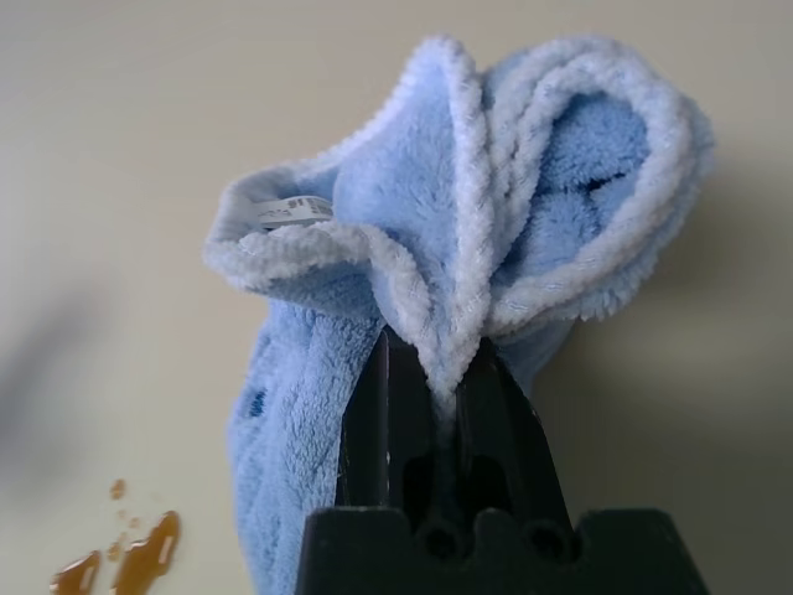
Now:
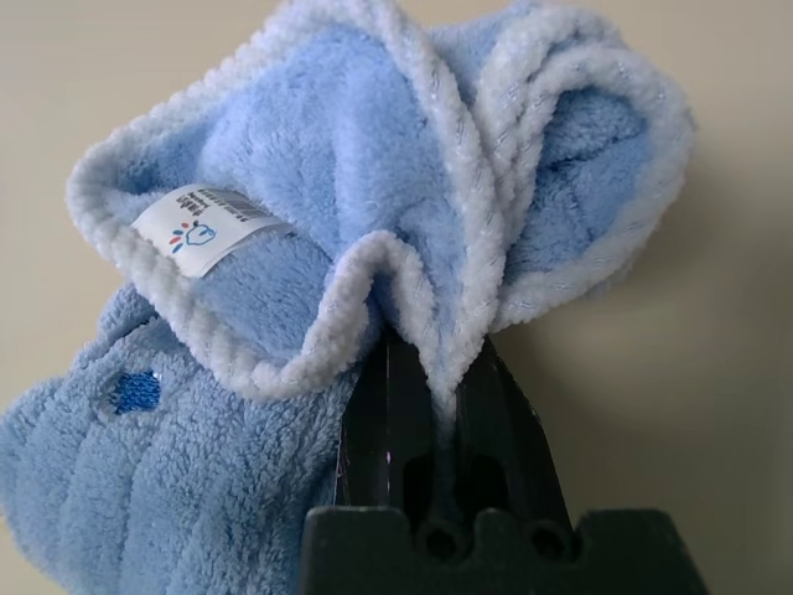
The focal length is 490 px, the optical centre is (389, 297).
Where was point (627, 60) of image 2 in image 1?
moved
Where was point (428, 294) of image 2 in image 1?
moved
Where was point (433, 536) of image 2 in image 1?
on the gripper
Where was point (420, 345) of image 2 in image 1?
moved
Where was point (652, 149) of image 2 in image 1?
moved
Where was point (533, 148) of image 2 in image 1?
moved
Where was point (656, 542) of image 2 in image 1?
on the gripper
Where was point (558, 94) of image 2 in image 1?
moved
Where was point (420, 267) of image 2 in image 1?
moved
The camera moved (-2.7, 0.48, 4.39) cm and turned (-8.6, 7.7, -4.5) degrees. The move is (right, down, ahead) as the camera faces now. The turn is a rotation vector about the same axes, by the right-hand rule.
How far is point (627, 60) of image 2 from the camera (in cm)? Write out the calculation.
In image 1: it moved, so can't triangulate
Estimated depth ≈ 8.7 cm
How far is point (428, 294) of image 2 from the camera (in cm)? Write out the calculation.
In image 1: it moved, so can't triangulate
Estimated depth ≈ 9.4 cm
